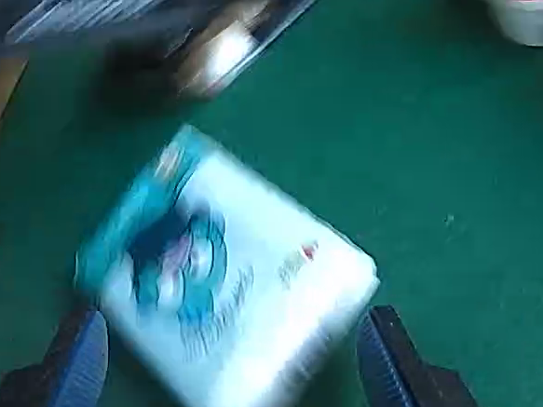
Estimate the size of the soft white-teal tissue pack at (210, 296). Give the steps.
Real size ~ 6.1 cm
Endpoints: (150, 372), (291, 195)
Size in the image = sqrt((291 - 150)**2 + (372 - 195)**2) = 226 px
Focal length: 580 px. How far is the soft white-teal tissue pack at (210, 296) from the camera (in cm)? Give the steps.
Distance from the camera = focal length * real size / size in the image = 580 * 6.1 / 226 = 15.7 cm
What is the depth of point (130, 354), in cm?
16.8
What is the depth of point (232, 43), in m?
0.198
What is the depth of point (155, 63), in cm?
21.0
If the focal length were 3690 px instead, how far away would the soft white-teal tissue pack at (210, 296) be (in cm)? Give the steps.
Distance from the camera = focal length * real size / size in the image = 3690 * 6.1 / 226 = 99.6 cm
